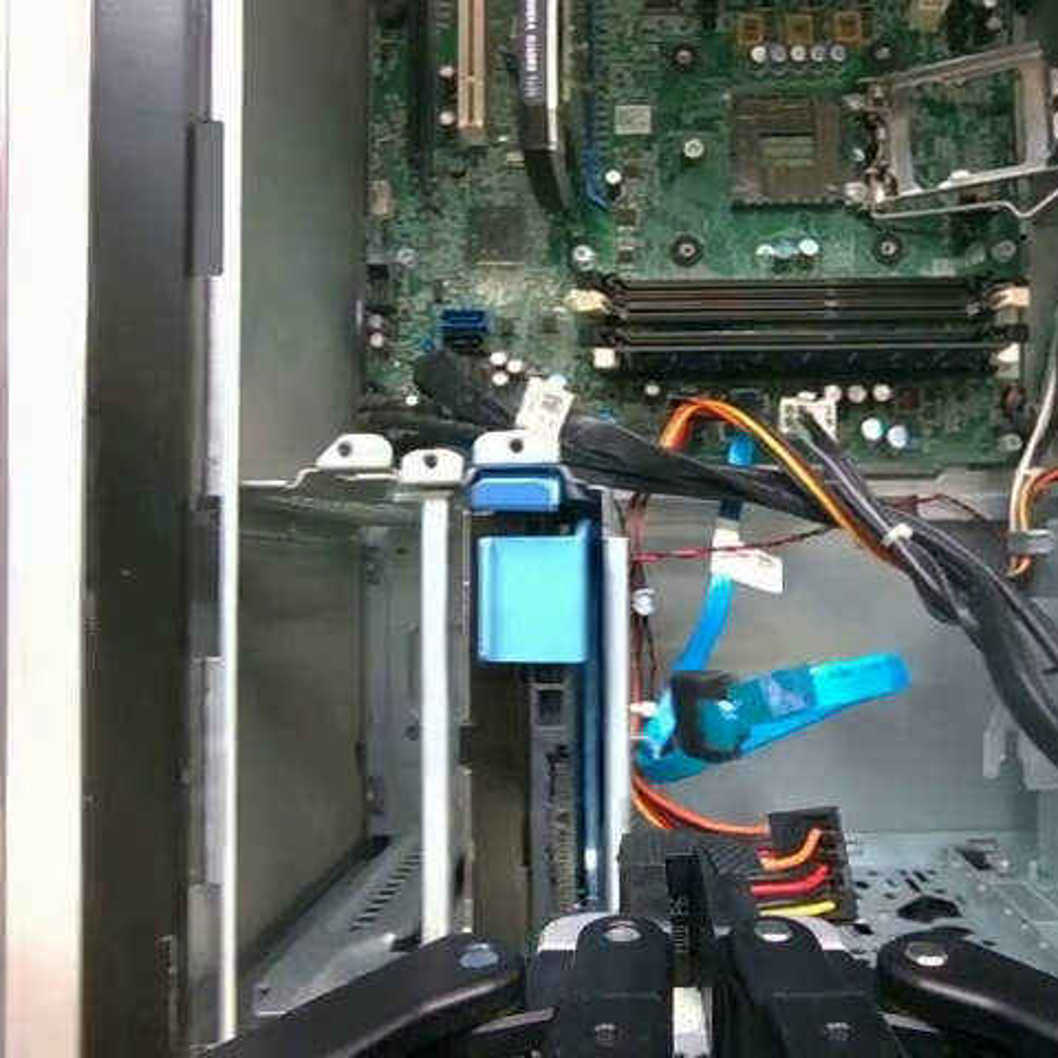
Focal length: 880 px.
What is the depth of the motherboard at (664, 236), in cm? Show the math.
Physical span ≈ 24.2 cm
Edges: (369, 236), (1019, 236)
Span in the image = 1019 - 369 = 650 px
Depth = focal length · physical span / span in the image = 880 · 24.2 / 650 = 32.8 cm
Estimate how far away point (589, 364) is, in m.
0.324
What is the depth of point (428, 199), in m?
0.327
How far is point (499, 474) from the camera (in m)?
0.183
